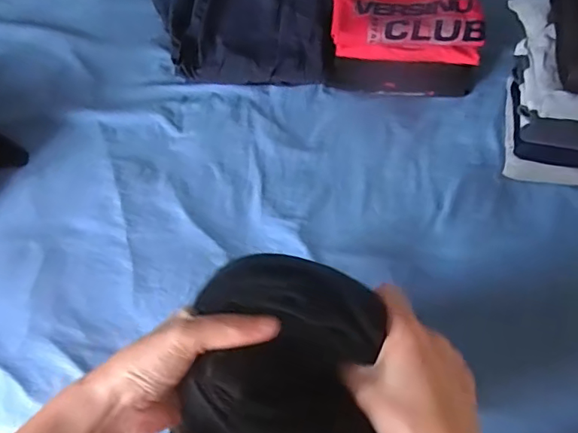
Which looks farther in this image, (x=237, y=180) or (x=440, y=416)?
(x=237, y=180)

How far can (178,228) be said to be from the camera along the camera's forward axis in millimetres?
830

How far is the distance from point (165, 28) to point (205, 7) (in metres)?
0.095

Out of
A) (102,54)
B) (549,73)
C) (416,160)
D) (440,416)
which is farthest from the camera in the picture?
(102,54)

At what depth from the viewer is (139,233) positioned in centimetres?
82.6

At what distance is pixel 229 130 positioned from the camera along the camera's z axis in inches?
36.22

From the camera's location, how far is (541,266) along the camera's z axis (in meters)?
0.811

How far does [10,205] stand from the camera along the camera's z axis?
82.9 centimetres

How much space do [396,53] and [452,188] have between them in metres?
0.258

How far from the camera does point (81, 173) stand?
864 mm

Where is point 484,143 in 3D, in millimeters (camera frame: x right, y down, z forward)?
(356, -134, 934)

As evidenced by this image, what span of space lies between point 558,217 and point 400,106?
0.329 metres

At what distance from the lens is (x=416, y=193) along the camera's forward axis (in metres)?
0.879

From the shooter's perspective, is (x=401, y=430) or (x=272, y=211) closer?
(x=401, y=430)

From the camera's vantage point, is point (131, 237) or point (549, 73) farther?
point (131, 237)

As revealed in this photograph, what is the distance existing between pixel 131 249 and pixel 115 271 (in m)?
0.041

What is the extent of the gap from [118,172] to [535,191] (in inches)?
28.44

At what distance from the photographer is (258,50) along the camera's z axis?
0.943m

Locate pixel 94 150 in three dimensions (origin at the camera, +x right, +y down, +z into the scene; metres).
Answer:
(-0.345, -0.118, 0.895)

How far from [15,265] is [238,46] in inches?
21.35

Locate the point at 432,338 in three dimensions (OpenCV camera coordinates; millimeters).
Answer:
(94, 79, 346)

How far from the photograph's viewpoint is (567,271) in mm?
806

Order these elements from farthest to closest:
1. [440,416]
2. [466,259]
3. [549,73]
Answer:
[466,259]
[549,73]
[440,416]
